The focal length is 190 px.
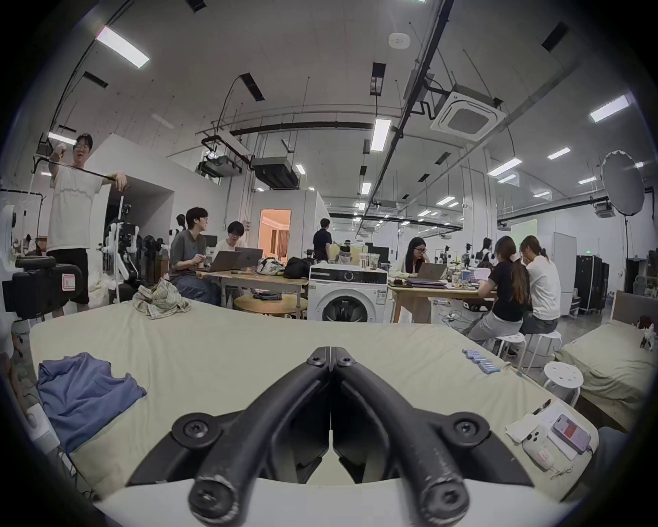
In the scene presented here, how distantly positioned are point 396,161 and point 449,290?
7679 mm

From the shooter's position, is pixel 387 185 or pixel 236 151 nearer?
pixel 236 151

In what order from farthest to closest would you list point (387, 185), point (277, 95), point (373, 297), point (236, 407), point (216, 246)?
point (387, 185)
point (277, 95)
point (216, 246)
point (373, 297)
point (236, 407)

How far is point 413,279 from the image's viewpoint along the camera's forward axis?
60.00 inches

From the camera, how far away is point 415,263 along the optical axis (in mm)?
2124

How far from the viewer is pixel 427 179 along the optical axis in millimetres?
7807

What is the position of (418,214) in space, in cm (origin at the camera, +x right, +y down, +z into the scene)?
(406.9, -221.4, 808.3)

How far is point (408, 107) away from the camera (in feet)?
8.241

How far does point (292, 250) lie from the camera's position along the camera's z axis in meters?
6.472

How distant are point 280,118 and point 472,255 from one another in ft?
21.877

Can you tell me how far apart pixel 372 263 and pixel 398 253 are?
7.181 metres

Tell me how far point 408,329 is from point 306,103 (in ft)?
19.608

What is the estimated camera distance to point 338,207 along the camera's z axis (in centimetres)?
849.0

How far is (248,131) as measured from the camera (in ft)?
11.693

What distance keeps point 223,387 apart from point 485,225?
7245 millimetres

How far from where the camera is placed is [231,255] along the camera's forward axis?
156.6 cm

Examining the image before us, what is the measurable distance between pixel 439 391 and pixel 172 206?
227.51 inches

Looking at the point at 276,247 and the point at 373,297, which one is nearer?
the point at 373,297

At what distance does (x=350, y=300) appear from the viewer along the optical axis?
1469 millimetres

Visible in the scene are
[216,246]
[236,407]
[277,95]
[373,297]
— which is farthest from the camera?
[277,95]

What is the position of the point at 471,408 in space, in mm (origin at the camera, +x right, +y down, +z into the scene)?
(372, 378, 323)

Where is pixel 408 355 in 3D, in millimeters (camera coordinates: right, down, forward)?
(313, 360, 674)
